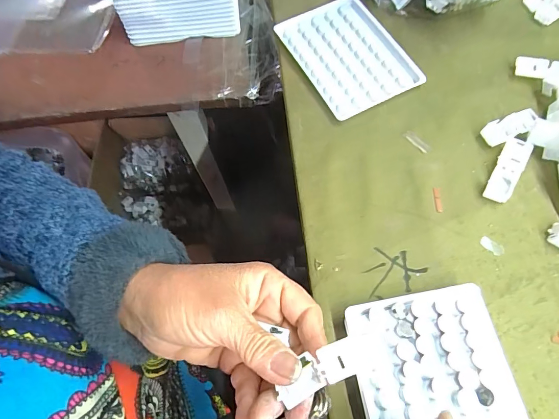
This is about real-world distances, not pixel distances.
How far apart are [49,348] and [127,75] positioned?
30.4cm

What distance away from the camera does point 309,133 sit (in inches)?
12.35

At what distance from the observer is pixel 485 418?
0.215 m

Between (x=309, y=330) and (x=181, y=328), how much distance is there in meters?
0.074

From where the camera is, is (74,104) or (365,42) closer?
(365,42)

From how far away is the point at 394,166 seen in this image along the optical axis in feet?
0.972

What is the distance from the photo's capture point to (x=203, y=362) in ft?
0.786

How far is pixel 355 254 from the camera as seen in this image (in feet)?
0.890

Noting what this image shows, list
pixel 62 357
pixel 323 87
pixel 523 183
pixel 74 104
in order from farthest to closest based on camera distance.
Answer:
pixel 74 104, pixel 323 87, pixel 523 183, pixel 62 357

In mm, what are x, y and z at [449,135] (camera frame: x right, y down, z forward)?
(149, -65, 308)

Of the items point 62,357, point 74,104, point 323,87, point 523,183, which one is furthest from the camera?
point 74,104

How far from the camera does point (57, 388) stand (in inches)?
8.24

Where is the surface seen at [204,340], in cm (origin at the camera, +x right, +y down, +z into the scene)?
(-4.2, 7.4, 20.4)

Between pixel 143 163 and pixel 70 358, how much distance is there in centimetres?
76.8

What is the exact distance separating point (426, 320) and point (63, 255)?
9.66 inches

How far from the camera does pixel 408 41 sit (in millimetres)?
354

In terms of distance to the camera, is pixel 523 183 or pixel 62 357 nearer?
pixel 62 357

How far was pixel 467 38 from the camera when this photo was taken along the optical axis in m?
0.344

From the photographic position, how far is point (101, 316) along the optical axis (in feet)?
0.698

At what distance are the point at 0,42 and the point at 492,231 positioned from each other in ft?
1.886

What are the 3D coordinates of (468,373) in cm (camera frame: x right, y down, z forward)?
(11.9, 10.3, 21.7)

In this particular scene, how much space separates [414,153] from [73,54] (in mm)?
388

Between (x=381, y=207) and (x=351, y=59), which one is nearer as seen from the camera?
(x=381, y=207)
